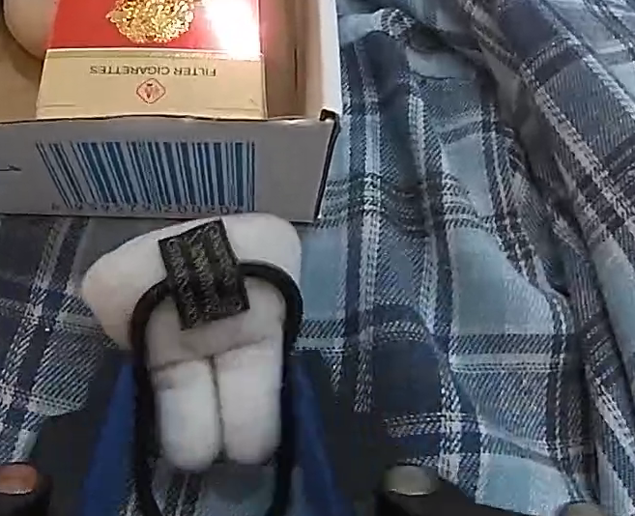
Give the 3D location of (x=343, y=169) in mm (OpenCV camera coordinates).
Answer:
(7, -24, 163)

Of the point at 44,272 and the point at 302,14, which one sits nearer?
the point at 44,272

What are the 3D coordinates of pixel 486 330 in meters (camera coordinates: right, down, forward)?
(0.041, 0.018, 0.139)

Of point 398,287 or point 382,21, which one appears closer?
point 398,287

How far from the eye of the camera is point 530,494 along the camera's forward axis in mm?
115

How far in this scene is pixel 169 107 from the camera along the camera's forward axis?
13.2 centimetres

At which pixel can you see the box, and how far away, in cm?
[19, 181], 13.0 cm

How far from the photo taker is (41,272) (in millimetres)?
140

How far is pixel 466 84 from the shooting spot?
182 mm

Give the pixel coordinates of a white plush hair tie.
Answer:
(213, 364)

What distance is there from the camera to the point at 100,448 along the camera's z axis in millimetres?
87

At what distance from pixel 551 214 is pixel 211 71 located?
0.10 meters

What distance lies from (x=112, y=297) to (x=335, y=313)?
5.3 centimetres

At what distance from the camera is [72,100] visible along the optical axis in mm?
128

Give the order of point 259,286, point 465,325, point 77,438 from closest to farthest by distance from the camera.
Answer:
point 77,438, point 259,286, point 465,325

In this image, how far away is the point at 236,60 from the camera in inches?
5.50

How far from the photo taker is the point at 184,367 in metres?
0.11

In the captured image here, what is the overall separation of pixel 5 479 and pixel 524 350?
0.12 metres

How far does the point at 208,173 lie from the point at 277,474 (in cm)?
6.8
